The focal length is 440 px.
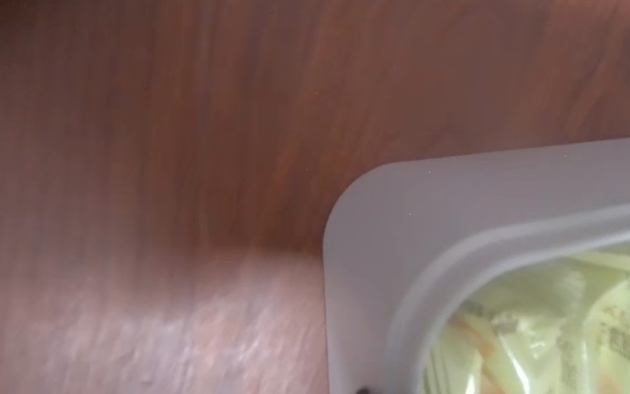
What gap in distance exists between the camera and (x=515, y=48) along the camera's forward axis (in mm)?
123

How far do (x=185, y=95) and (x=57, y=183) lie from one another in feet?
0.107

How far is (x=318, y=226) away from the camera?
12.7cm

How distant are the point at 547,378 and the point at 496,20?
94 mm

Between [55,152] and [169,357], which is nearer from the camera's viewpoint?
[55,152]

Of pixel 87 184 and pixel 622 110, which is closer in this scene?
pixel 87 184

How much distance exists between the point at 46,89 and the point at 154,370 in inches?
2.78

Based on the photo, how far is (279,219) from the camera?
12.4cm

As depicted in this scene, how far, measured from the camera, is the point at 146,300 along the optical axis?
12.4 cm

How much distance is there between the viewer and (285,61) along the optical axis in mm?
112

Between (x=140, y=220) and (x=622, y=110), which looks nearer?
(x=140, y=220)

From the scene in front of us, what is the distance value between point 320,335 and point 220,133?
63mm

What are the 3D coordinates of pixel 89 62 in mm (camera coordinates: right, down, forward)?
(-48, -28, 105)

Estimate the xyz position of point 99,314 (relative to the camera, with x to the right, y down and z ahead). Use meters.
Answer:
(-0.051, 0.026, 0.122)

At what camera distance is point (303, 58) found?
0.113 m

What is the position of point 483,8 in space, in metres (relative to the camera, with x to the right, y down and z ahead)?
(0.049, -0.052, 0.118)

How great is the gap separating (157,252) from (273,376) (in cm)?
4.9

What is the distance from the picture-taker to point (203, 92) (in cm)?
11.1

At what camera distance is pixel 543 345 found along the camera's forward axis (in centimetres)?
10.4

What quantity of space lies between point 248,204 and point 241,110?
23 mm

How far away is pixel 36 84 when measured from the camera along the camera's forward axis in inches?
4.11
